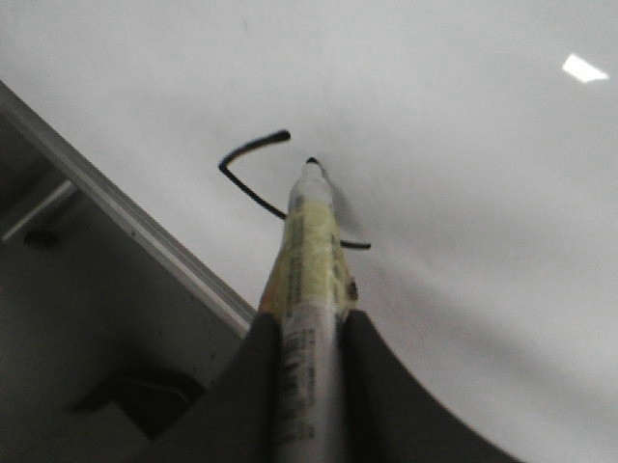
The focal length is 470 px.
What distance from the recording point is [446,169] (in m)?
0.154

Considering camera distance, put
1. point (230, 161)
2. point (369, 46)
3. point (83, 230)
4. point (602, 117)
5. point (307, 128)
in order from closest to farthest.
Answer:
point (602, 117) → point (369, 46) → point (307, 128) → point (230, 161) → point (83, 230)

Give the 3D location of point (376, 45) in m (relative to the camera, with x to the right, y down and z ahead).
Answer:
(0.021, -0.057, 0.155)

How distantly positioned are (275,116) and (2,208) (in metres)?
1.187

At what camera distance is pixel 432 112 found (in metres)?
0.151

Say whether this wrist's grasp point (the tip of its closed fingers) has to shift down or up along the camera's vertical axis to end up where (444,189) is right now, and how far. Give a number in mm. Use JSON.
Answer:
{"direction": "up", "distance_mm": 42}

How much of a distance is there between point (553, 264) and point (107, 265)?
1.161m

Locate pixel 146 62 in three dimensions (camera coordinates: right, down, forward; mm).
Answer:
(-77, -74, 220)

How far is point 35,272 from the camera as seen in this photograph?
115.0 cm

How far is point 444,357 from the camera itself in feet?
0.592

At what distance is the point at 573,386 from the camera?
0.154 metres

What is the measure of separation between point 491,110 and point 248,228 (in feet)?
0.390

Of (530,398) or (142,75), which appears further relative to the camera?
(142,75)

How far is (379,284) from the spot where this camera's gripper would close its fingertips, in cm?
7.4

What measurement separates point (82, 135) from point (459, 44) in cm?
21.3

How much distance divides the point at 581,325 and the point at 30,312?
4.053ft

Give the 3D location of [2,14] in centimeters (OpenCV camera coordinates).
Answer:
(-18.2, -12.1, 27.8)

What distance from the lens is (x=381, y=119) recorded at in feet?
0.529

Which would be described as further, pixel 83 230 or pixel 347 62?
pixel 83 230

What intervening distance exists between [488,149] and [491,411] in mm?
99

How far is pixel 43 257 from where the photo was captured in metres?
1.163

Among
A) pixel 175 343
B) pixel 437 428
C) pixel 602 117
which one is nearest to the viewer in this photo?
pixel 437 428

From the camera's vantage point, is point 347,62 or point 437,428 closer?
point 437,428

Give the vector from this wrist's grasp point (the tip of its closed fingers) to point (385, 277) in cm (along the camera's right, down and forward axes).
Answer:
(2.8, -1.0, 6.6)

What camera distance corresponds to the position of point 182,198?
0.778 ft

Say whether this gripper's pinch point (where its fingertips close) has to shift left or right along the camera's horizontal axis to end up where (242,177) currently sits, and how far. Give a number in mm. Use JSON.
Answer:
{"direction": "left", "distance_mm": 32}

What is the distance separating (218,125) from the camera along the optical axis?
0.207m
